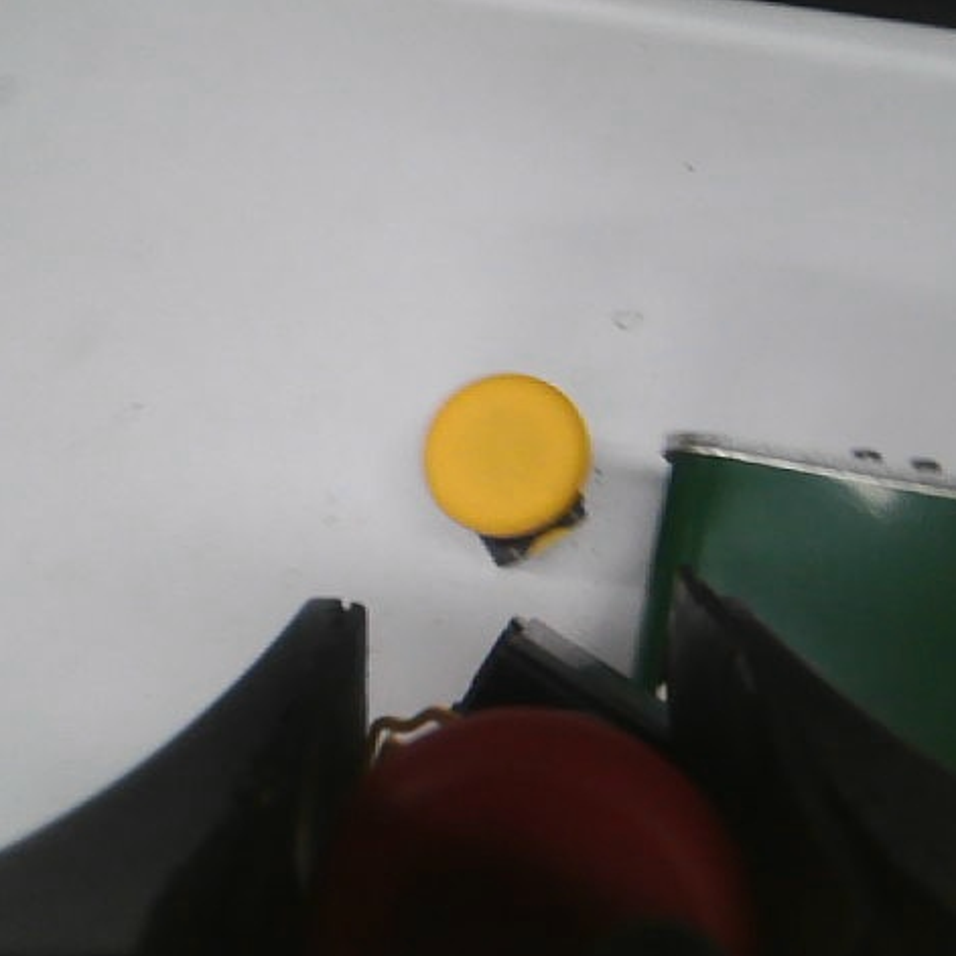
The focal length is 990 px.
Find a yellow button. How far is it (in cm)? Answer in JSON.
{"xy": [508, 453], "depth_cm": 22.3}
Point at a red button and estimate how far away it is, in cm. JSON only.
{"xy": [534, 837], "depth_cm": 9.1}
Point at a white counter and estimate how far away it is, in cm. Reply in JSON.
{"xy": [171, 301], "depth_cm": 31.3}
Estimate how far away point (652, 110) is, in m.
0.325
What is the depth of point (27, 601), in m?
0.293
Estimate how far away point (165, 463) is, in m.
0.300
